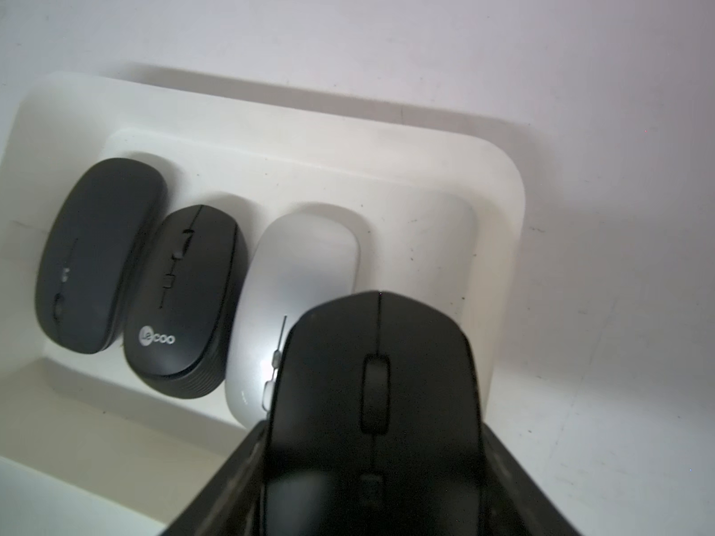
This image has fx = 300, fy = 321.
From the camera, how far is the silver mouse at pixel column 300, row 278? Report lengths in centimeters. about 16.6 centimeters
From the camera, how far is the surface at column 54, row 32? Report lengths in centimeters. about 22.5 centimeters
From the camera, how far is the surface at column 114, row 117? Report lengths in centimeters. about 20.4 centimeters
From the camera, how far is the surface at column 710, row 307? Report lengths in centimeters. about 14.5 centimeters
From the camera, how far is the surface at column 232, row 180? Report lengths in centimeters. about 18.9 centimeters
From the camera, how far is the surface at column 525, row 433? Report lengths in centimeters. about 15.1 centimeters
